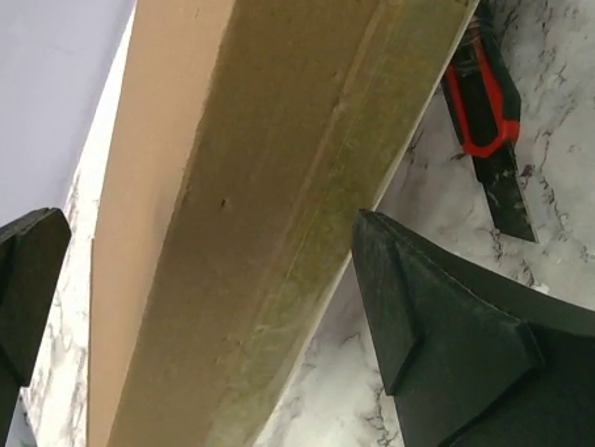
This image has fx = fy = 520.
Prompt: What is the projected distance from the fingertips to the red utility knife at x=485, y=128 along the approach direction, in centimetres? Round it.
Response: To be level with the red utility knife at x=485, y=128, the gripper must still advance 10 cm.

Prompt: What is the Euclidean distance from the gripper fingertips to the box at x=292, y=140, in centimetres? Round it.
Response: The box at x=292, y=140 sits 4 cm from the gripper's fingertips.

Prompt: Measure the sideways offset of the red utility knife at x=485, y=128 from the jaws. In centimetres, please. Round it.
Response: Taken left-right from the claw, the red utility knife at x=485, y=128 is located 13 cm to the right.

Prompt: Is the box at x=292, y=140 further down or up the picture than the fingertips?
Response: In the picture, the box at x=292, y=140 appears further up.

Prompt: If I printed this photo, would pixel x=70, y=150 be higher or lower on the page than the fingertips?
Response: In the photo, pixel x=70, y=150 appears higher than the fingertips.

